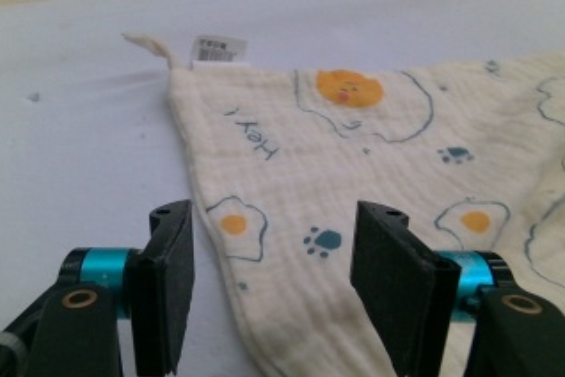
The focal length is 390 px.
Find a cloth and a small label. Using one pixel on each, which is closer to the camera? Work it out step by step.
Cloth: at (468, 143), depth: about 19.9 cm
Small label: at (214, 48), depth: about 22.6 cm
Compare the depths: 19.9 < 22.6
Closer: cloth
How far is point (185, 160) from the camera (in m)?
0.17
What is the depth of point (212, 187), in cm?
16.4
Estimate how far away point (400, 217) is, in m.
0.09
